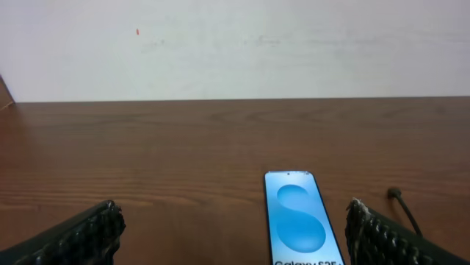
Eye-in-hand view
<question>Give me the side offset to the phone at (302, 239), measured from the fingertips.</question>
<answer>76 mm right</answer>
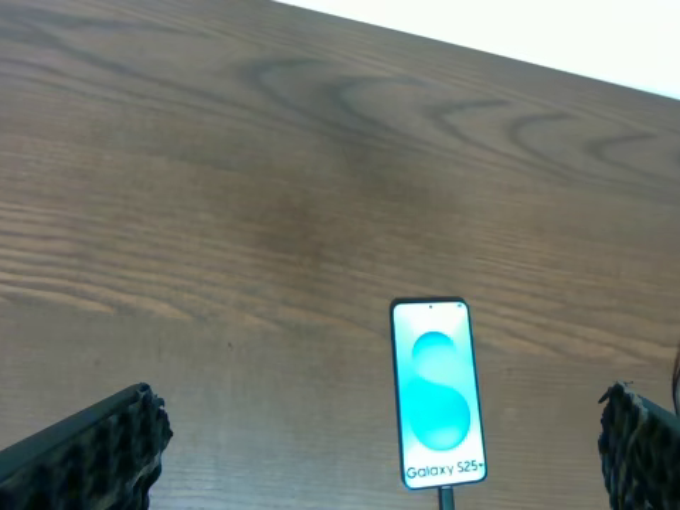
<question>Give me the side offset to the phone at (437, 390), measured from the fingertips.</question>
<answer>43 mm right</answer>
